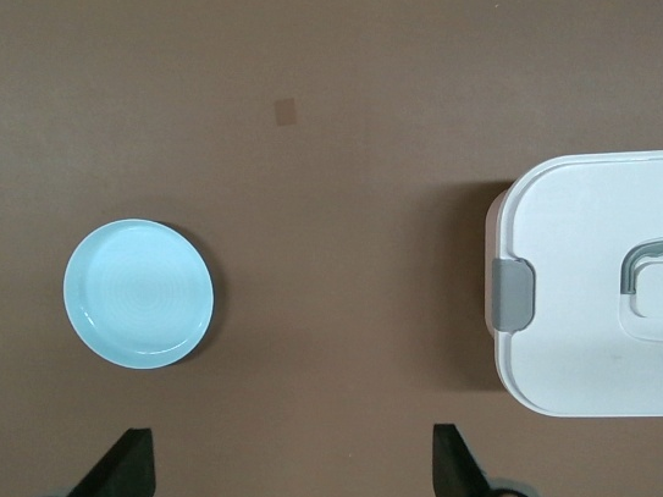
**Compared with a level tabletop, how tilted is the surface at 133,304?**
2°

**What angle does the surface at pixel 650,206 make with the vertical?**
87°

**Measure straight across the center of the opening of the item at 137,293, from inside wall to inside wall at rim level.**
6.7 in

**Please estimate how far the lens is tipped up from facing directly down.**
7°

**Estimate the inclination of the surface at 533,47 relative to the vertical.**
90°

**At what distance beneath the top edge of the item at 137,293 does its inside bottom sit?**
0.5 in

